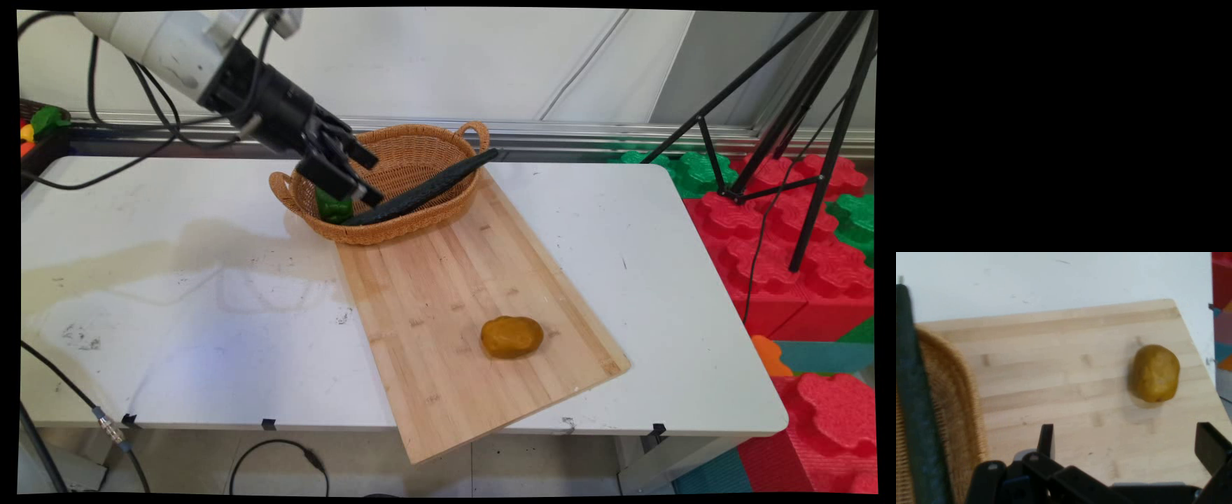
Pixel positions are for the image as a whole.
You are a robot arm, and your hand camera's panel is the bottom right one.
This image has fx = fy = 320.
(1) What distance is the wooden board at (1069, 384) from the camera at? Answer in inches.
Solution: 19 in
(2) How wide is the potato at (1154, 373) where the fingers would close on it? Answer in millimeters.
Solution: 79 mm
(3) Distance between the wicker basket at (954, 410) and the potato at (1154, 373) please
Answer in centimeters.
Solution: 27 cm
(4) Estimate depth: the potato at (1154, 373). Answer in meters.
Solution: 0.44 m
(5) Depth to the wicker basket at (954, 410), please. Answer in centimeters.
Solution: 41 cm
